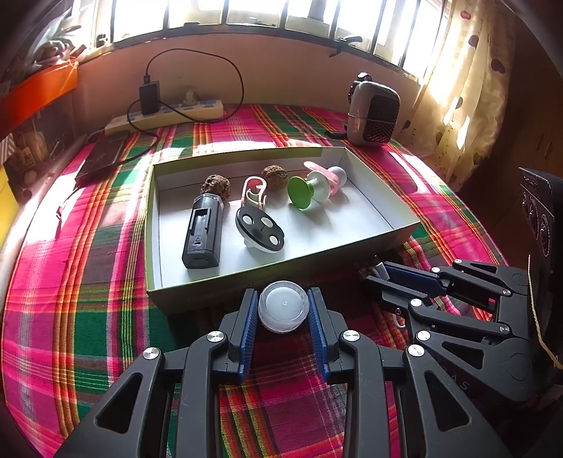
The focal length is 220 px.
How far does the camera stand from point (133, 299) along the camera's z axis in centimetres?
13.3

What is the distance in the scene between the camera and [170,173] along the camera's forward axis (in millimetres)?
200

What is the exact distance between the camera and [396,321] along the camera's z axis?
0.154 metres

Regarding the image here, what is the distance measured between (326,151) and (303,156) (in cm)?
3.4

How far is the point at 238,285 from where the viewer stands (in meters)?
0.133

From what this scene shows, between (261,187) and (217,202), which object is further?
(261,187)

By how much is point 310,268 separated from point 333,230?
6.9 cm

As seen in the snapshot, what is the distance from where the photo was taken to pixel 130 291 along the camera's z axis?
0.136 meters

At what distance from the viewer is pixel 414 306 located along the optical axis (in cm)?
10.5

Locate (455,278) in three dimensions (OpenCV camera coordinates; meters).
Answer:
(0.125, 0.028, 0.117)

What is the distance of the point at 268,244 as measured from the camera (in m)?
0.165

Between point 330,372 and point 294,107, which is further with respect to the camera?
point 294,107

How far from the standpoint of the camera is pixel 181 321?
0.132 meters

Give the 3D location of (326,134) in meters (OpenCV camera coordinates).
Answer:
(0.089, -0.211, 0.391)

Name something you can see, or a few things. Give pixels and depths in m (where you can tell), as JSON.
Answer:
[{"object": "open cardboard box", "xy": [373, 243], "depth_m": 0.170}, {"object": "small round clear-and-white jar", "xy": [283, 311]}, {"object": "plaid cloth", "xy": [88, 268]}, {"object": "black charger", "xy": [151, 99], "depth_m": 0.306}, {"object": "pink clip", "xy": [254, 192], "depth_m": 0.214}, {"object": "curtain", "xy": [468, 92]}]

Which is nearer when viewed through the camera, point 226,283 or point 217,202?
point 226,283

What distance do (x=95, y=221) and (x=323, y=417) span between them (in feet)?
0.899

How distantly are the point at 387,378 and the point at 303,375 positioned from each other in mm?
73
